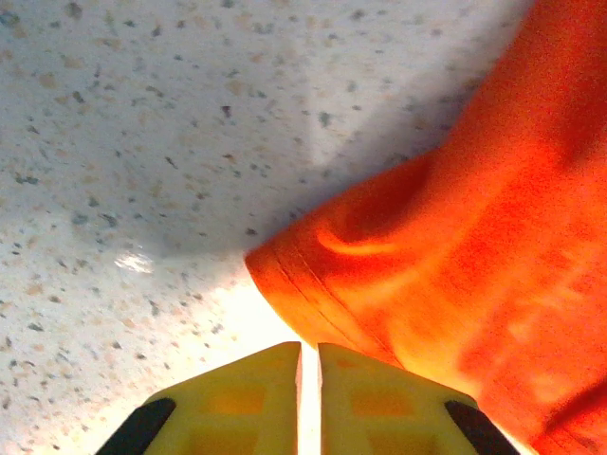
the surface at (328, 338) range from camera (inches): 4.9
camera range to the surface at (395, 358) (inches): 5.3
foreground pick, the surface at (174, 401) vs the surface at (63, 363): surface at (174, 401)
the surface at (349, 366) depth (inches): 3.0
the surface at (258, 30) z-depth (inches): 3.8
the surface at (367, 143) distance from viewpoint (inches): 4.4
